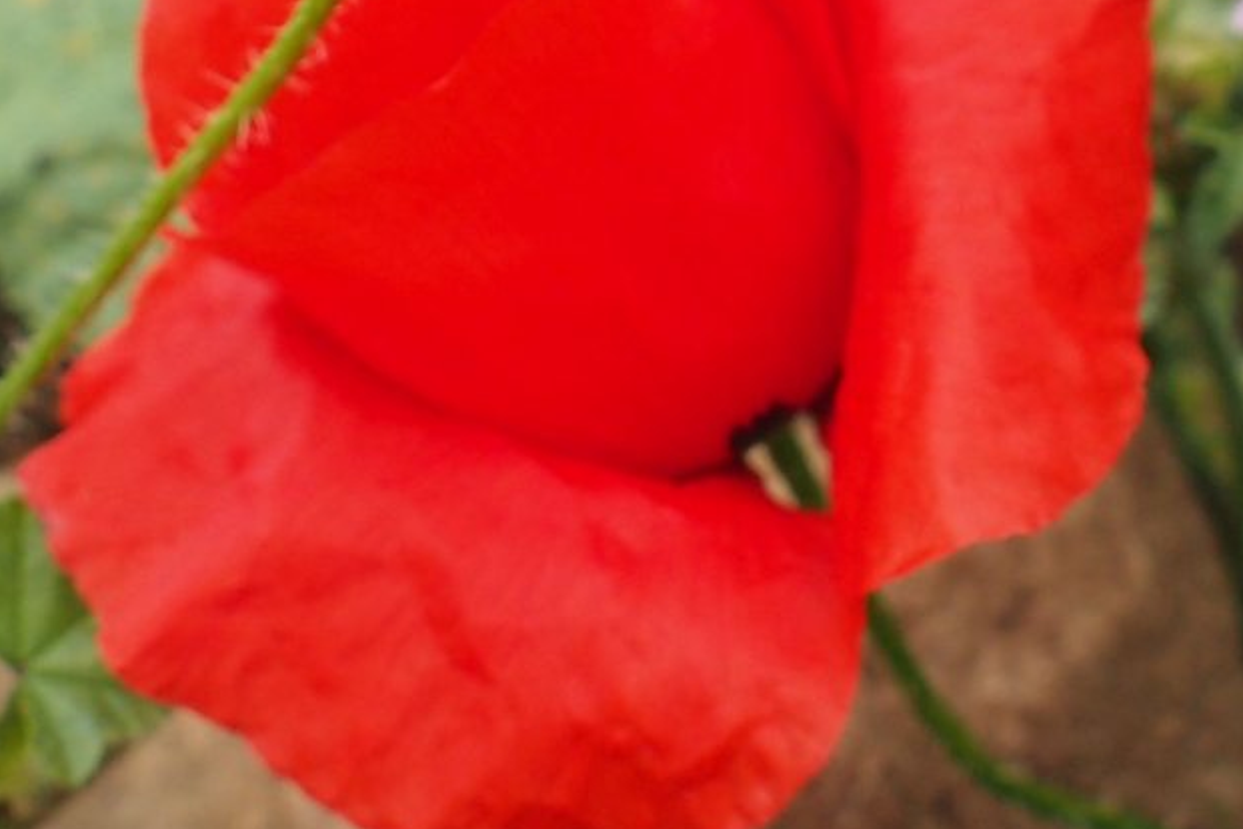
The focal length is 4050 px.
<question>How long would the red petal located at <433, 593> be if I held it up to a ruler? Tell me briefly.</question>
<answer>Probably 43 mm.</answer>
